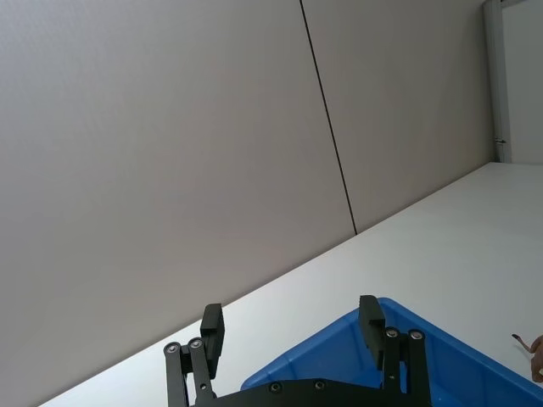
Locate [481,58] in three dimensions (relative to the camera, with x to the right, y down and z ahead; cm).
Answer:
(45.1, -30.2, 71.6)

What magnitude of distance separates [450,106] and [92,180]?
0.687 m

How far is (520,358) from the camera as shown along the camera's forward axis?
317 mm

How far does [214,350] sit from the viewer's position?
0.155 m

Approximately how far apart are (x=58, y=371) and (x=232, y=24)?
543mm

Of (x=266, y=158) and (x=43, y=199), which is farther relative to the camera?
(x=266, y=158)

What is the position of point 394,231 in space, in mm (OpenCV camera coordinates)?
(224, 60, 616)

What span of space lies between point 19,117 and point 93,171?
101 millimetres

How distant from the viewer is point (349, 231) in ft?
2.100

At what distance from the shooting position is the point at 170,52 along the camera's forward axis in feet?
1.508

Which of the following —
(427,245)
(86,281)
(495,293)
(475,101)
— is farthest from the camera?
(475,101)

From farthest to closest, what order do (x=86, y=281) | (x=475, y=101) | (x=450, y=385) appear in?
1. (x=475, y=101)
2. (x=86, y=281)
3. (x=450, y=385)

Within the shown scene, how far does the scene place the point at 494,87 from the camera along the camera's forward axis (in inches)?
28.49

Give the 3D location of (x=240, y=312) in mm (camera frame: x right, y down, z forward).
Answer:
(-49, 172, 504)

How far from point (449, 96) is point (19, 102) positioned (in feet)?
2.438

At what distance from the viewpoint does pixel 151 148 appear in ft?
1.530

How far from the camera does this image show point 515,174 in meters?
0.692

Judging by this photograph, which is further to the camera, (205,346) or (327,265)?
(327,265)

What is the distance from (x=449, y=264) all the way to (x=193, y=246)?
1.238 ft

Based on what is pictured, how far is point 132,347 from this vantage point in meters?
0.480

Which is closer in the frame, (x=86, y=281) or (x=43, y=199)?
(x=43, y=199)

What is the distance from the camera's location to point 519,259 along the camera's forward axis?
0.448m

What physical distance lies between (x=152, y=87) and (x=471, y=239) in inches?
20.82
